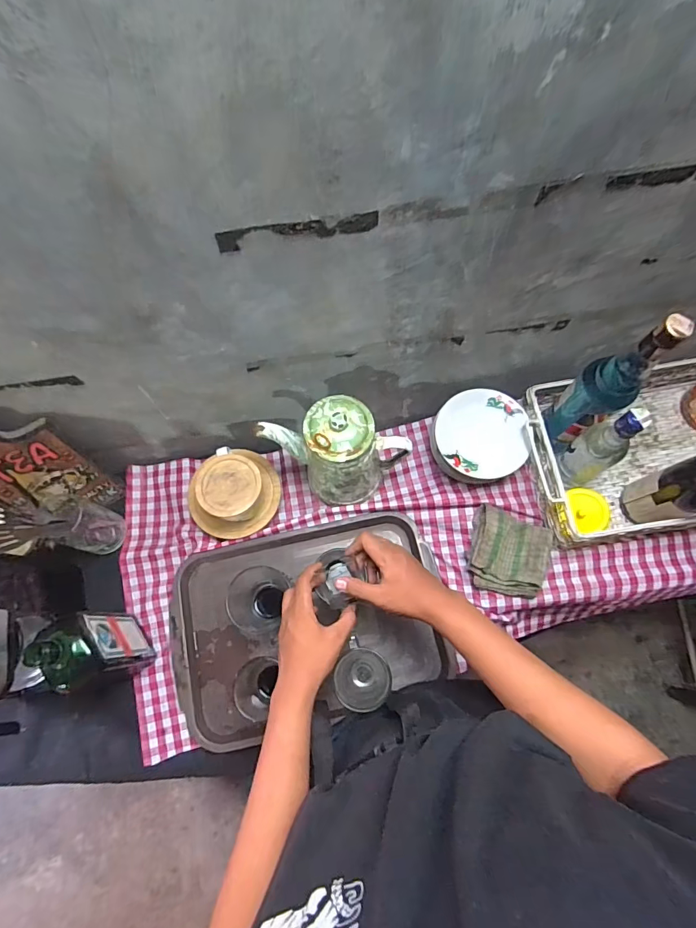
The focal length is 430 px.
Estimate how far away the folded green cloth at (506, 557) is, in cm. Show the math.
Opposite edges: (509, 512), (491, 592)
Real size ≈ 12.7 cm
Apparent size = √((509 − 491)² + (592 − 512)²) = 82 px
Distance from the camera = focal length × real size / apparent size = 430 × 12.7 / 82 = 66.6 cm
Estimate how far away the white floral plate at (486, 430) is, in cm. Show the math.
Opposite edges: (430, 436), (527, 436)
Real size ≈ 15.2 cm
Apparent size = 527 − 430 = 97 px
Distance from the camera = focal length × real size / apparent size = 430 × 15.2 / 97 = 67.4 cm
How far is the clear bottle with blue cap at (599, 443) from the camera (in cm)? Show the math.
Opposite edges: (561, 478), (649, 412)
Real size ≈ 15.8 cm
Apparent size = √((649 − 561)² + (478 − 412)²) = 110 px
Distance from the camera = focal length × real size / apparent size = 430 × 15.8 / 110 = 61.8 cm
